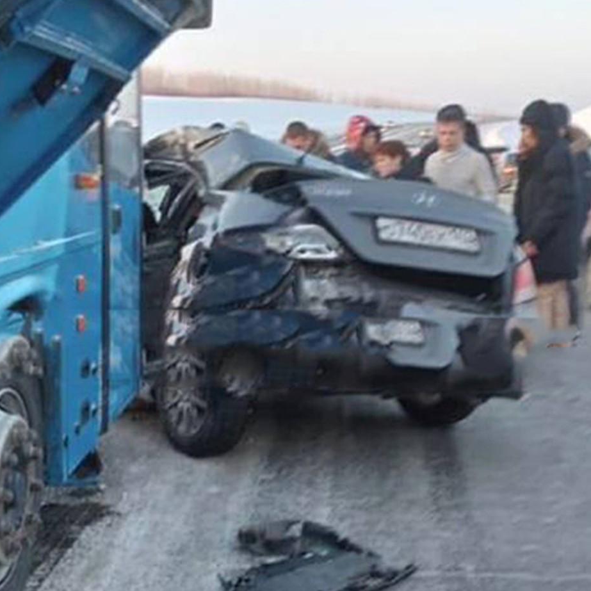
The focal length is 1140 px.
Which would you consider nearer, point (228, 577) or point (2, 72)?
point (2, 72)

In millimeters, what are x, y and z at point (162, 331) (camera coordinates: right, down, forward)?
(-735, 202, 6318)

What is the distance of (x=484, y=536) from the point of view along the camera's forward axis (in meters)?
4.87

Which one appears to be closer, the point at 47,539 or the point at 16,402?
the point at 16,402

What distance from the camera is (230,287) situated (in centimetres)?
551

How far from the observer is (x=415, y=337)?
17.7ft

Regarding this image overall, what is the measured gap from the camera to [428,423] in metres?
6.71

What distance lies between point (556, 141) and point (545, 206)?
472 millimetres

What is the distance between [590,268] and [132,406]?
6.44 meters

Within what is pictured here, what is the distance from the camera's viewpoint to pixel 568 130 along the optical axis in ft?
30.4

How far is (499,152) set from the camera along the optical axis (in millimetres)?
15481

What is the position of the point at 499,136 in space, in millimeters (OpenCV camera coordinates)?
(4140, -3219, 23153)

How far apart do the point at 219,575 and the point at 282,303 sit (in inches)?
57.9

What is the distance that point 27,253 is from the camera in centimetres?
365

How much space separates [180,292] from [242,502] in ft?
3.72

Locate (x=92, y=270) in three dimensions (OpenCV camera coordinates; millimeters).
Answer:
(-833, -102, 4671)

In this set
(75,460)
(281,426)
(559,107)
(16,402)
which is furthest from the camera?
(559,107)

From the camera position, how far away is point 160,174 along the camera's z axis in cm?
734

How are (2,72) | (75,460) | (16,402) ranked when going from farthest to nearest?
(75,460)
(16,402)
(2,72)

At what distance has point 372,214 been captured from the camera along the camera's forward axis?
18.2ft

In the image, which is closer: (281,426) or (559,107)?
(281,426)

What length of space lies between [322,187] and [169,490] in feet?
5.44

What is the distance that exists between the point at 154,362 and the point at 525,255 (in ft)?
6.90
